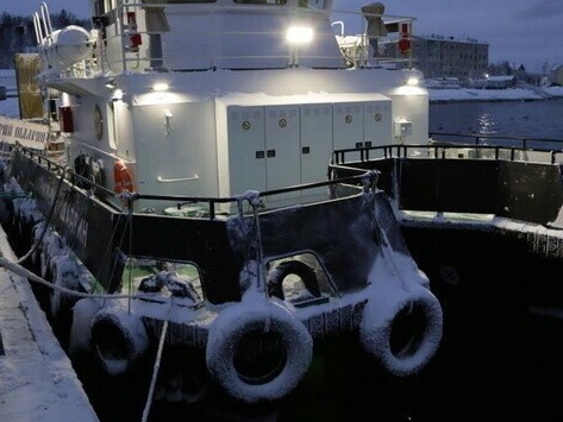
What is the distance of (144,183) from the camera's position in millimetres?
9460

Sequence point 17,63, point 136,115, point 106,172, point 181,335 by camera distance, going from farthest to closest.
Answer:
point 17,63
point 106,172
point 136,115
point 181,335

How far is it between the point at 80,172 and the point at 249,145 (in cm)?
481

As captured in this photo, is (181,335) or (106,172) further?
(106,172)

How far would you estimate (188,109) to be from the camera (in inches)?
374

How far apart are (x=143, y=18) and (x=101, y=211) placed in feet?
16.8

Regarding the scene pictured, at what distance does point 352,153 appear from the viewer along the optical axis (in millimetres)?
10483

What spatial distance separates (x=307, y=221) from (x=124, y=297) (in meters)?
2.14

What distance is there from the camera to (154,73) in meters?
9.53

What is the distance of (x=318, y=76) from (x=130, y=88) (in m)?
3.41

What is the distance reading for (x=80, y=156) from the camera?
43.0ft

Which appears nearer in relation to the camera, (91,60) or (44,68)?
(91,60)

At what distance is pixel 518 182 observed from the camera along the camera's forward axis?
876 centimetres

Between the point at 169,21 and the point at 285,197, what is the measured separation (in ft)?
13.0

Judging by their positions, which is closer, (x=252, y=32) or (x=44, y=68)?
(x=252, y=32)

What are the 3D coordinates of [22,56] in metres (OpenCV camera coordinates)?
(-10.51, -6.29, 24.64)

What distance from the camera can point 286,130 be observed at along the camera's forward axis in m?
9.73

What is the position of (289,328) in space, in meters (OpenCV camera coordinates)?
(0.08, 1.16, 5.93)

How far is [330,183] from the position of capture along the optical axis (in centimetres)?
677

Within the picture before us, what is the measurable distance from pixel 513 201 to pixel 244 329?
505 cm

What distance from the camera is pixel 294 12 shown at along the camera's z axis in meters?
11.7

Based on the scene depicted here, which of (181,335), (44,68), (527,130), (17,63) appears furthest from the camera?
(527,130)

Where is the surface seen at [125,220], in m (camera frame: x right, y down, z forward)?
(-1.79, 0.11, 6.97)
